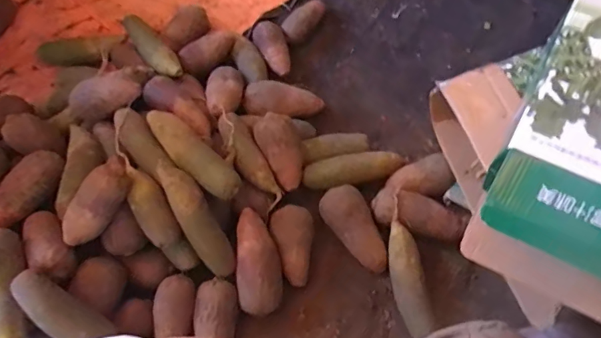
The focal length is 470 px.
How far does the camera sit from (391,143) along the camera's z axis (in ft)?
3.118

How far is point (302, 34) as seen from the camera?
1.027 metres

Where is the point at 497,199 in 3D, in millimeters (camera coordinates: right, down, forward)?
(217, 34, 518)

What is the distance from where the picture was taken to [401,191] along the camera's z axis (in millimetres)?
804

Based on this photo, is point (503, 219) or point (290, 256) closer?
point (503, 219)

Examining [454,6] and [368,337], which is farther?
[454,6]

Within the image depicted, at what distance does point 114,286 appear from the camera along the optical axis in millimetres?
709

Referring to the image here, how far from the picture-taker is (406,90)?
38.87 inches

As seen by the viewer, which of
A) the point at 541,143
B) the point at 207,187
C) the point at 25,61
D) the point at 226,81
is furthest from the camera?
the point at 25,61

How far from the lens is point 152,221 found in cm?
72.5

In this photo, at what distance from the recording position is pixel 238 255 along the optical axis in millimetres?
770

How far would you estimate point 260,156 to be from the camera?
0.799 meters

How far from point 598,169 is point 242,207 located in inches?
19.99

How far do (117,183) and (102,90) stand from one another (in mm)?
197

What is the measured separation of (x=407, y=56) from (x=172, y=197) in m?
0.599

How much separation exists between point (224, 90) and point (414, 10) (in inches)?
19.59

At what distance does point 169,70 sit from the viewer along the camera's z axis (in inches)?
35.44

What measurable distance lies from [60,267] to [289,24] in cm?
65.3

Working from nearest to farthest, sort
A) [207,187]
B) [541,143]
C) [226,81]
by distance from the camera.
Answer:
1. [541,143]
2. [207,187]
3. [226,81]

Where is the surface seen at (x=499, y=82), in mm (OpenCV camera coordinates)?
(289, -125, 681)

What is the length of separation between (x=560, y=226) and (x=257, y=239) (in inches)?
17.78

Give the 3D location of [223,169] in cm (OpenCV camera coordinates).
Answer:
(-12.2, 0.1, 74.3)

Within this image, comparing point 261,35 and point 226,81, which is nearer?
point 226,81
